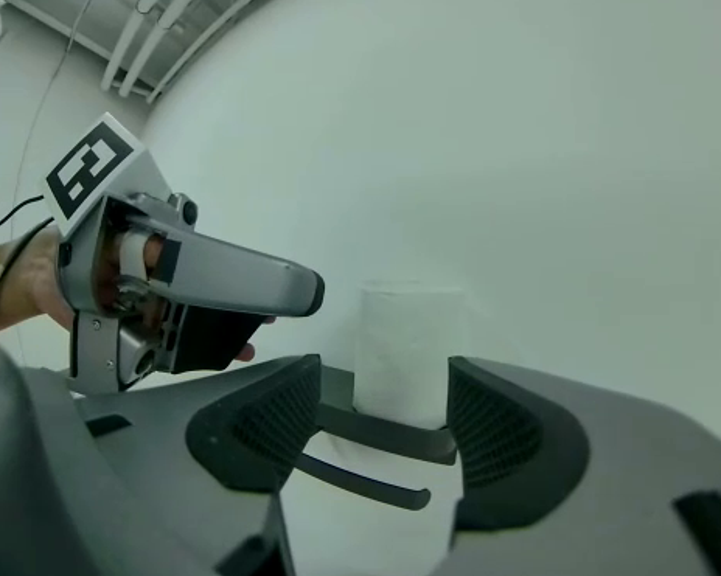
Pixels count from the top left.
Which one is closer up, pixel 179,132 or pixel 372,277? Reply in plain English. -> Pixel 372,277, it seems.
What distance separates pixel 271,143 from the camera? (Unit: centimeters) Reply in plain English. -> Around 38.2 centimetres.
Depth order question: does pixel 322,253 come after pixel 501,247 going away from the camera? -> yes
